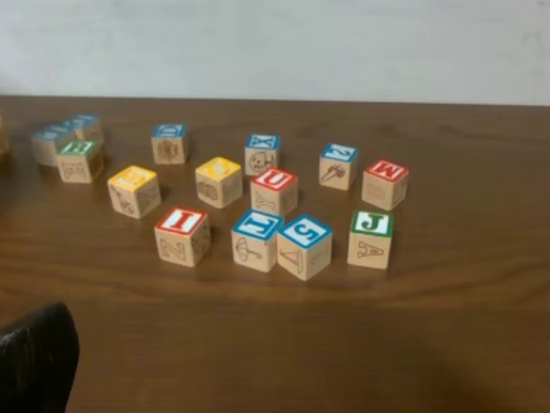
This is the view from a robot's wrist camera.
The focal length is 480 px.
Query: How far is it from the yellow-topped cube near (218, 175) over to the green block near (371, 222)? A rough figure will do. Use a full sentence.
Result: A string stretched from the yellow-topped cube near (218, 175) to the green block near (371, 222) would measure 14 centimetres.
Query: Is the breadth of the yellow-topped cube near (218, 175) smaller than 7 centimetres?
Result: Yes
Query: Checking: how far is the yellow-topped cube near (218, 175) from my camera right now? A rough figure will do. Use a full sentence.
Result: In camera coordinates, the yellow-topped cube near (218, 175) has a depth of 40 centimetres.
